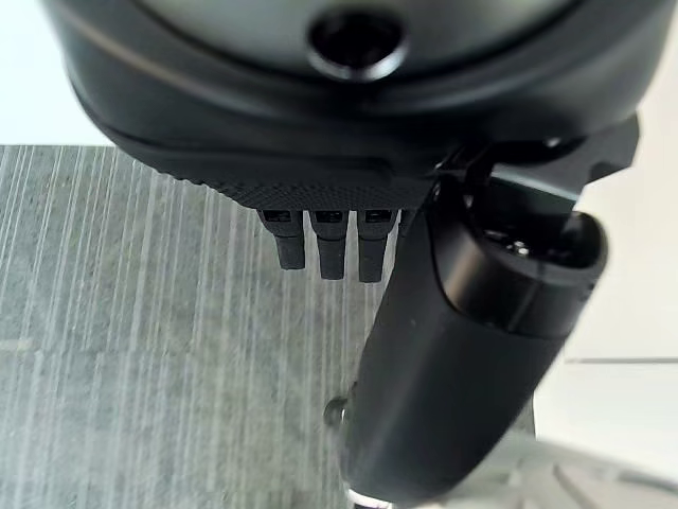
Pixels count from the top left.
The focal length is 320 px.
1. Which one is more distant from the lens: pixel (274,397) or pixel (588,318)? Return JSON.
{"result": "pixel (274,397)"}
2. how far pixel (423,437) from pixel (274,397)
Measure in inches. No need to be exact. Return JSON.
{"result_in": 20}
3. What distance is pixel (423,437) from the camera at (inches)? No need to be exact. Return JSON.
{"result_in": 3}
4. Where along the depth axis is pixel (605,287), counting from the camera (inches)? No need to be exact. Return JSON.
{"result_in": 17}
5. Which of pixel (138,313) or pixel (399,103) is the shorter distance from the camera? Return JSON.
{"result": "pixel (399,103)"}
6. Say the depth of pixel (6,375). Measure in inches. No need to be exact. Return JSON.
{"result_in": 21}
